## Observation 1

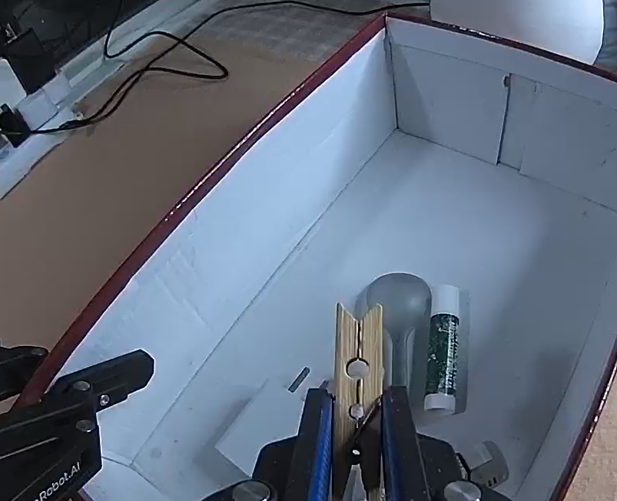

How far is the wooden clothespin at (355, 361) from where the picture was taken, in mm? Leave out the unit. 122
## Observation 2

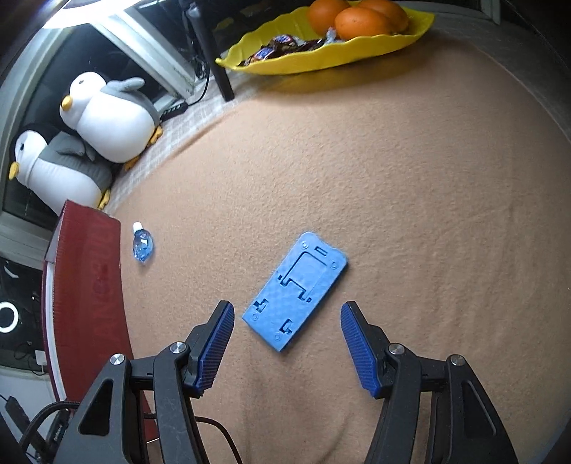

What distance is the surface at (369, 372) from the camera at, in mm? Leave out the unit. 70
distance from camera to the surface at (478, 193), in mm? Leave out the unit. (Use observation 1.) 306
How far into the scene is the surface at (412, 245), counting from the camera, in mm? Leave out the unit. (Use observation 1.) 292
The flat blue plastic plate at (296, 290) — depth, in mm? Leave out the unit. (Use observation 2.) 142
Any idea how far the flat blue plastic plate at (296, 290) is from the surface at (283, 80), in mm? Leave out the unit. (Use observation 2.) 247
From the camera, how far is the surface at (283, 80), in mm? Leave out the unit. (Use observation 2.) 216
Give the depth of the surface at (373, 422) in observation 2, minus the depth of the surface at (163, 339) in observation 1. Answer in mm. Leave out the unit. -130
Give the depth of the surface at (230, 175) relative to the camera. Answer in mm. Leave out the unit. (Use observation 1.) 226
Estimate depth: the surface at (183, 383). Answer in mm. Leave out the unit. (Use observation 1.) 263
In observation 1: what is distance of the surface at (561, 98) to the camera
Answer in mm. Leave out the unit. 244
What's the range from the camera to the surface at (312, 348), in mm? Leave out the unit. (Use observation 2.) 135
